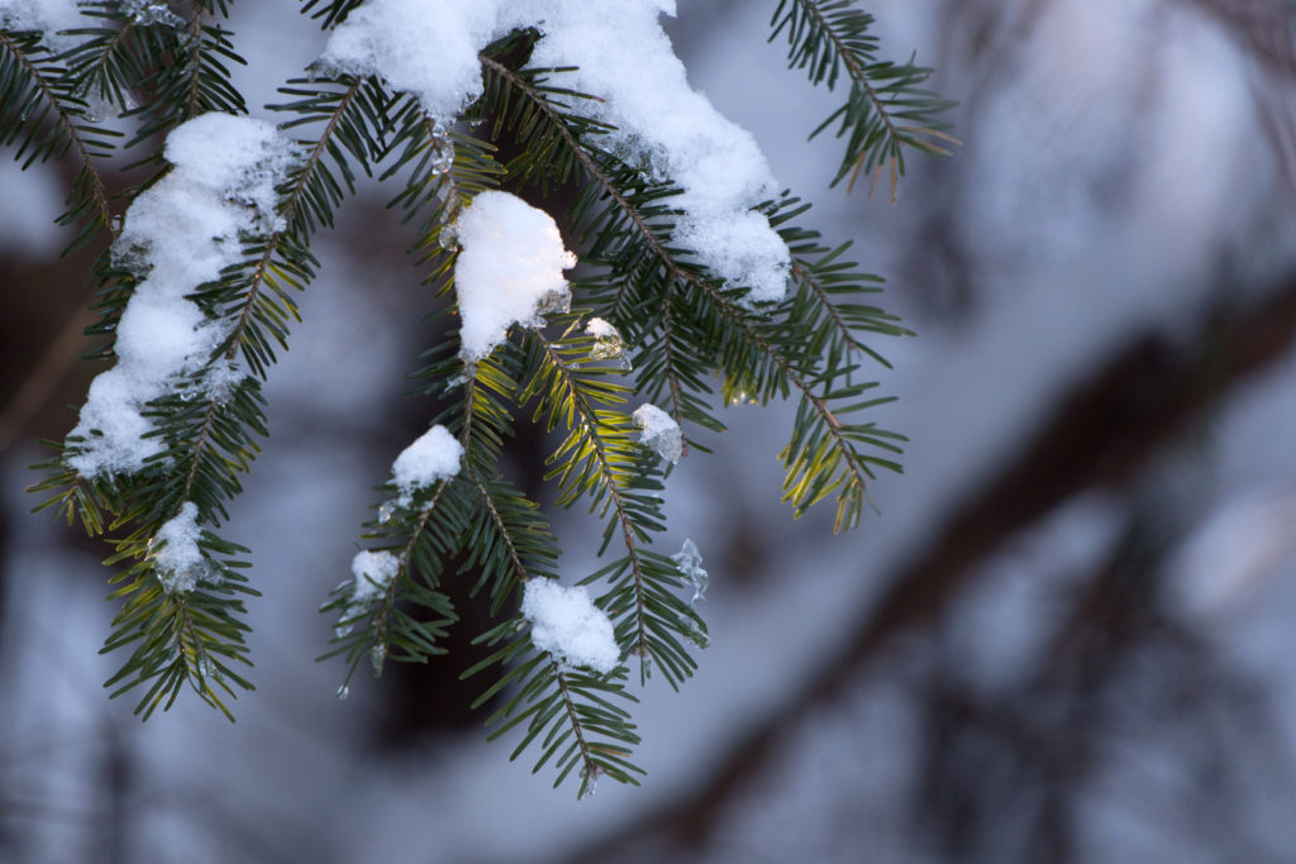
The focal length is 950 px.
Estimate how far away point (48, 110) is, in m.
0.323
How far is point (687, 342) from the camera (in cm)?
35.4
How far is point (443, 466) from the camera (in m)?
0.300
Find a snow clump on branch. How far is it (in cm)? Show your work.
Position in the image: (172, 271)
Endpoints: (98, 476), (246, 118)
Apparent span = sqrt((246 - 98)^2 + (476 - 118)^2) = 387 px
Actual span ≈ 12.0 cm
Distance from the camera = focal length * actual span / apparent span = 950 * 12.0 / 387 = 29.5 cm
